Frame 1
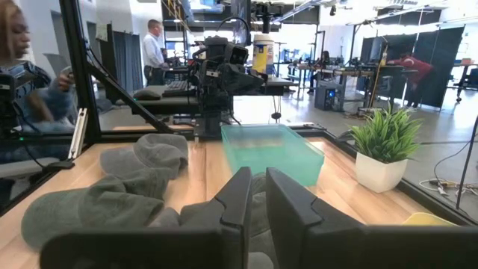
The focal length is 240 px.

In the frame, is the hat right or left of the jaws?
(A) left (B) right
A
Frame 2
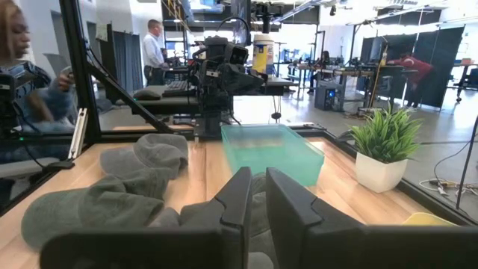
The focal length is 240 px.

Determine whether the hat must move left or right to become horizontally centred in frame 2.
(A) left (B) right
B
